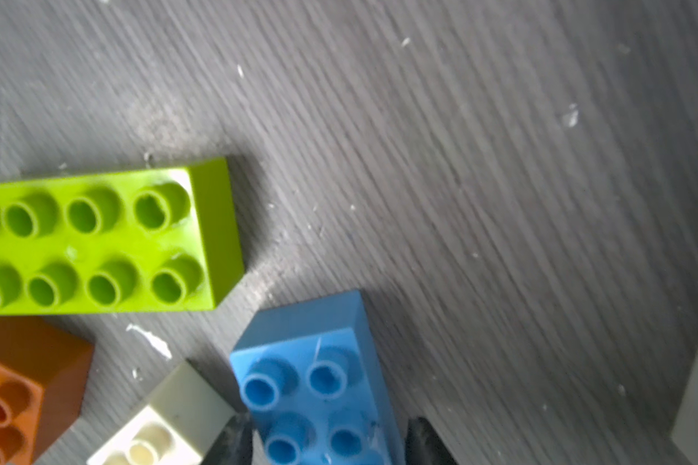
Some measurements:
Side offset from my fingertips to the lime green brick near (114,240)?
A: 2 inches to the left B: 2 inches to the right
A: 2 inches to the left
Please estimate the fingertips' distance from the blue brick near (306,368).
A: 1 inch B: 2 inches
A: 1 inch
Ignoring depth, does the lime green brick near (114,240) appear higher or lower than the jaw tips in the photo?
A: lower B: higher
B: higher
